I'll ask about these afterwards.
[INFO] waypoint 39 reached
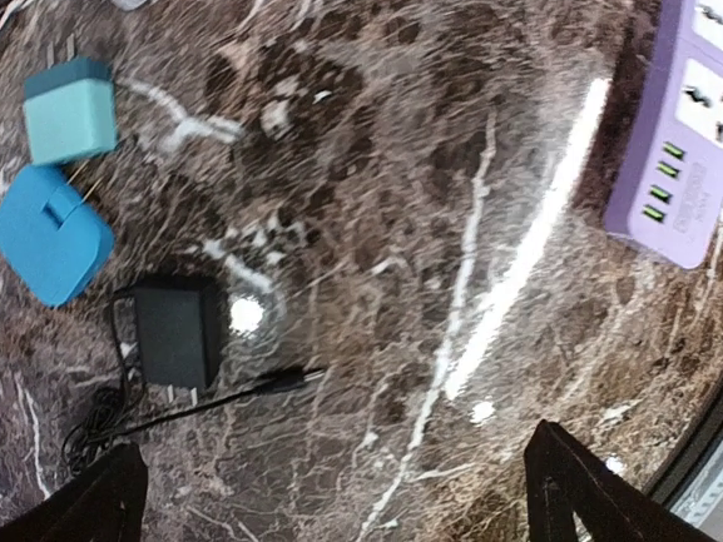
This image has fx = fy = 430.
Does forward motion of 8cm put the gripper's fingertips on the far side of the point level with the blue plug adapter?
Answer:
No.
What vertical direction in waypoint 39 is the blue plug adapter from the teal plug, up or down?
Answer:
down
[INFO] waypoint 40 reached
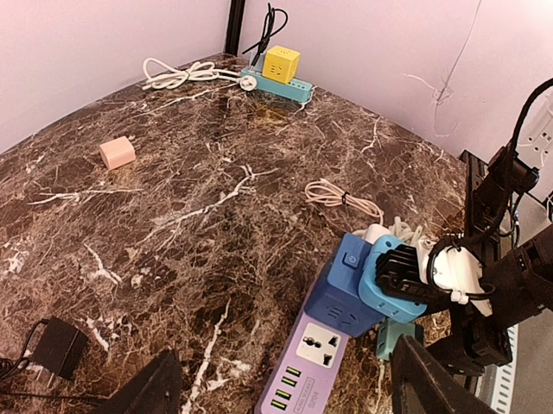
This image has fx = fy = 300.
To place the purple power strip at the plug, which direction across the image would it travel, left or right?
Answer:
left
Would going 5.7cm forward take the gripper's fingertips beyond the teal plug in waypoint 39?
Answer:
No.
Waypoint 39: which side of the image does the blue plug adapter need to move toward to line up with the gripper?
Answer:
right
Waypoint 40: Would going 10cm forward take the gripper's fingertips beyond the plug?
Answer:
Yes.
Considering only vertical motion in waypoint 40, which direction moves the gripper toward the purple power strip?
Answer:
down
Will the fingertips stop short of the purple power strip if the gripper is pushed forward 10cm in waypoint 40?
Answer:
No.
